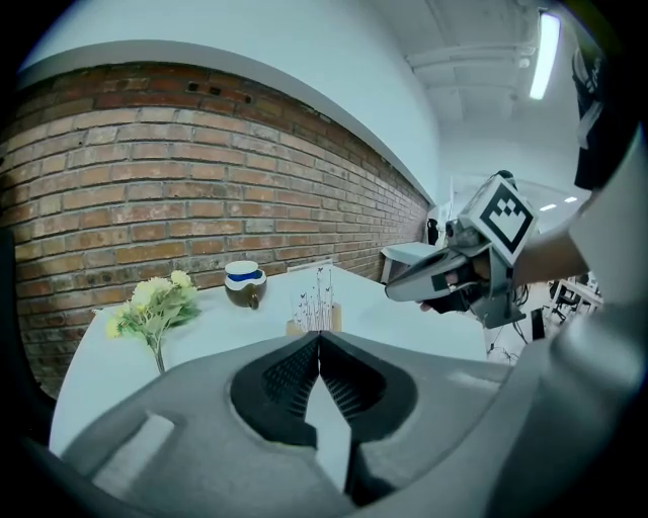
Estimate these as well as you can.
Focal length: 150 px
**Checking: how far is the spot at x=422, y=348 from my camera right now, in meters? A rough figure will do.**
0.24 metres

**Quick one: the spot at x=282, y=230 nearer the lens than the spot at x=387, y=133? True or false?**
true

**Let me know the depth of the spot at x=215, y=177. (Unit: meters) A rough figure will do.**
0.38 metres

